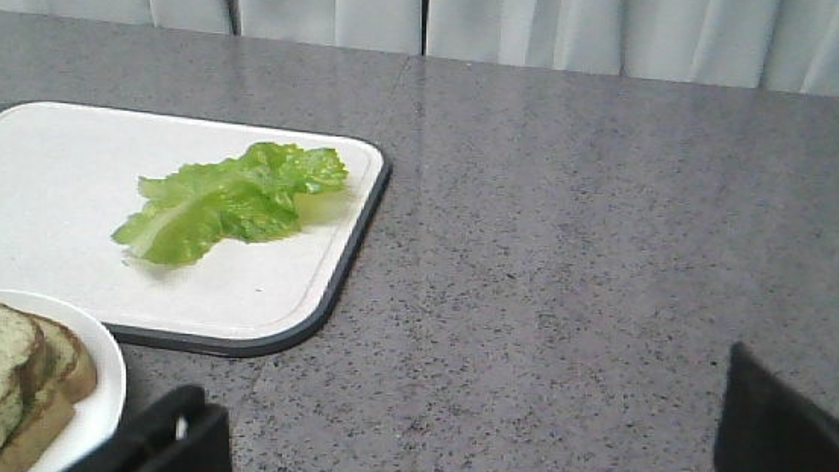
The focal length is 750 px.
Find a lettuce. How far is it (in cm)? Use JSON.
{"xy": [232, 201], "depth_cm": 47.8}
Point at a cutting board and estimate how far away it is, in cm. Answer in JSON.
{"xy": [65, 155], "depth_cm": 54.2}
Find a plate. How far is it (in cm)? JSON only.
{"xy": [103, 383], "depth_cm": 35.0}
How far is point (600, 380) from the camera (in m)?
0.392
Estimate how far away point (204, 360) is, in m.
0.387
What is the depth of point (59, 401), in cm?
33.3
